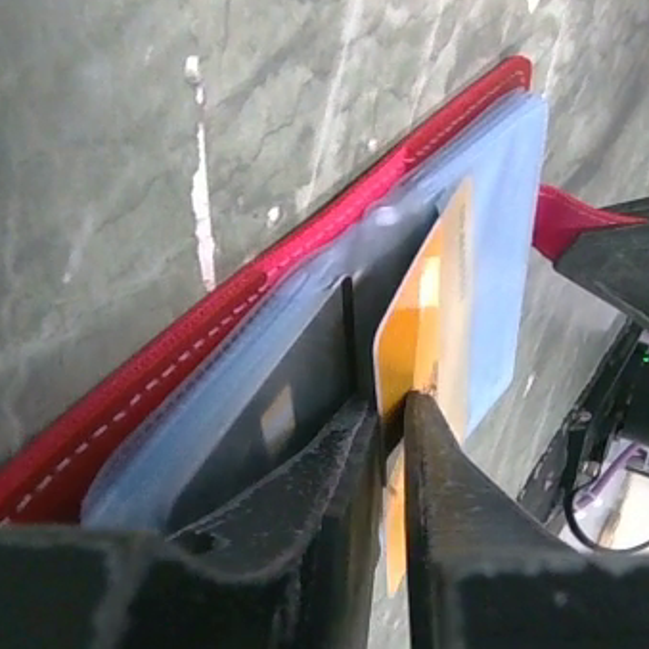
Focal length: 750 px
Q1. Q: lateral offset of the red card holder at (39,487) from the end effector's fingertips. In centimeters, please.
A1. left: 4.6

